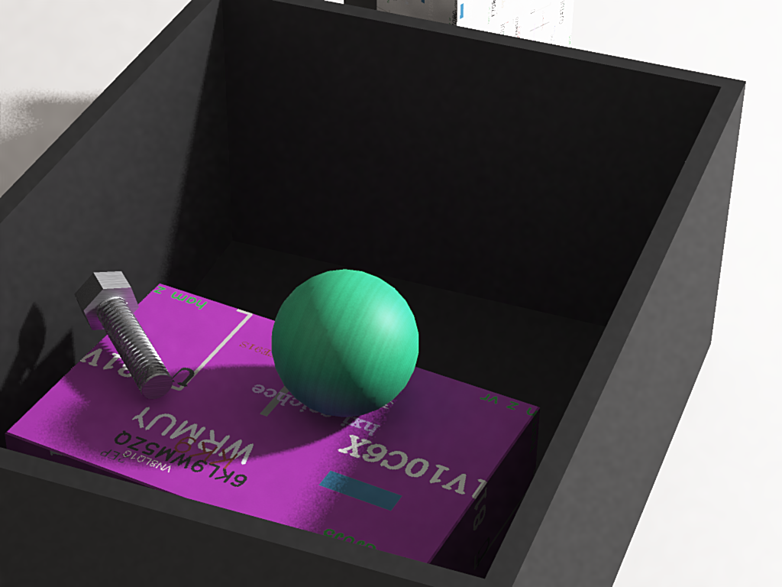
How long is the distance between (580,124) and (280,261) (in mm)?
214

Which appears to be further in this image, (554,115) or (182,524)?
(554,115)

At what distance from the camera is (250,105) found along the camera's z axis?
1.135 meters

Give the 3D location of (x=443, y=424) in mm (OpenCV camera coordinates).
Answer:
(24, 60, 915)

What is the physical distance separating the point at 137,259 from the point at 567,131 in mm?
240

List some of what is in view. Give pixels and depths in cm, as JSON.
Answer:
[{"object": "bolt", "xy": [124, 329], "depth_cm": 93.9}]

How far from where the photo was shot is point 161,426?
912mm

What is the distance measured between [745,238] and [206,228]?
12.80 inches

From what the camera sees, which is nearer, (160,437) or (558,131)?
(160,437)

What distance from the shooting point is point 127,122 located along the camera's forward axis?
1021mm

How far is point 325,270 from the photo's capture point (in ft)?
3.849

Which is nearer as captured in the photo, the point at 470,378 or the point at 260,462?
the point at 260,462

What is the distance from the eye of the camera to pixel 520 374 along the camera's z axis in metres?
1.097

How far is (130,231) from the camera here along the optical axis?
105.3 centimetres

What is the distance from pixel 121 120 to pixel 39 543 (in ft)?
0.933

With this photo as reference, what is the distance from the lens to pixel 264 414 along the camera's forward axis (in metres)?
0.919

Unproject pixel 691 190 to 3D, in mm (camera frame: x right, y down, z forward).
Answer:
(141, -48, 943)

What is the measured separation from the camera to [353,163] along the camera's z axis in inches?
44.58
